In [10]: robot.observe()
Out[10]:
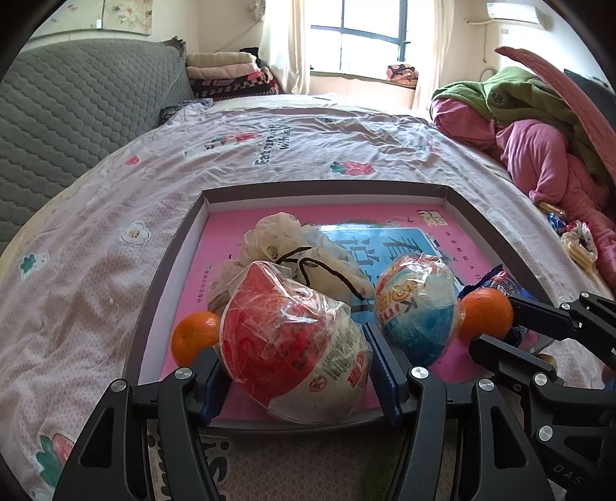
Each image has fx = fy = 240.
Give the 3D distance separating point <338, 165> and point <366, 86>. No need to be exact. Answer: 262 centimeters
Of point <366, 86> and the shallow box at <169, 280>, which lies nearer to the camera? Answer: the shallow box at <169, 280>
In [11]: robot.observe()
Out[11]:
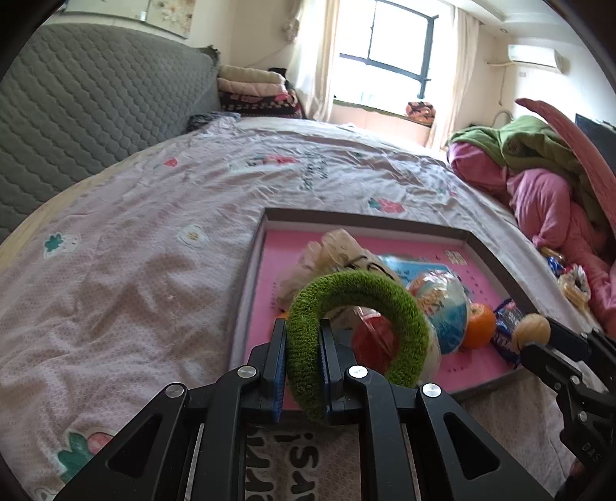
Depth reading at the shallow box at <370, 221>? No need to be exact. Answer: 29 centimeters
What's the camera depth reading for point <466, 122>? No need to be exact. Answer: 206 centimeters
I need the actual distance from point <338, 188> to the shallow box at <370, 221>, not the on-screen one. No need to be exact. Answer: 15 centimeters
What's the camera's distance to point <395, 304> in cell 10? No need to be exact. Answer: 11 centimeters
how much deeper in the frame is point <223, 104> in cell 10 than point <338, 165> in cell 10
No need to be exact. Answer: 71 centimeters
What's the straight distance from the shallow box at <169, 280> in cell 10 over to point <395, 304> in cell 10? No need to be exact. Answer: 15 centimeters
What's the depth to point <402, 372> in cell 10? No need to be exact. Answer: 8 centimeters
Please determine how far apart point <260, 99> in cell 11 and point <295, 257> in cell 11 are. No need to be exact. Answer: 170 centimeters
